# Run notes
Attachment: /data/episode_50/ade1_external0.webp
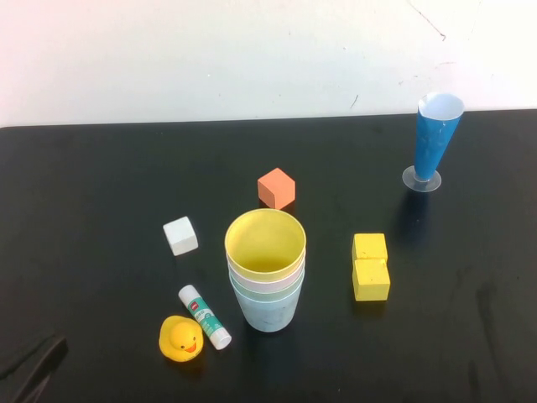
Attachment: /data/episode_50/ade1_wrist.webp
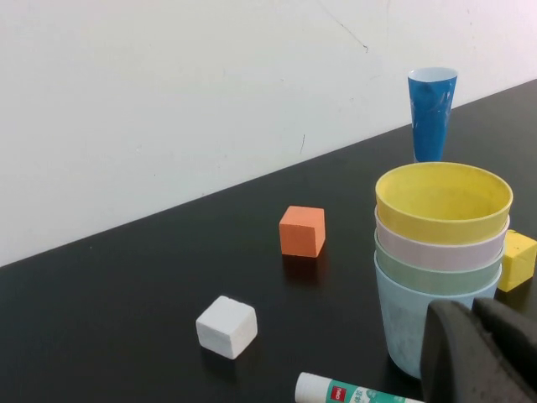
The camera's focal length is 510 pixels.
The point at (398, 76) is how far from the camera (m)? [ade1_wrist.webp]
About 0.763 m.
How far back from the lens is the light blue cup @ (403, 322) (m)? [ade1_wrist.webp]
Depth: 0.337 m.
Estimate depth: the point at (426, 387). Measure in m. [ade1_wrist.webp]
It's 0.112 m away.
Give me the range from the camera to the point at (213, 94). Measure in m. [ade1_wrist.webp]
The depth is 0.606 m.
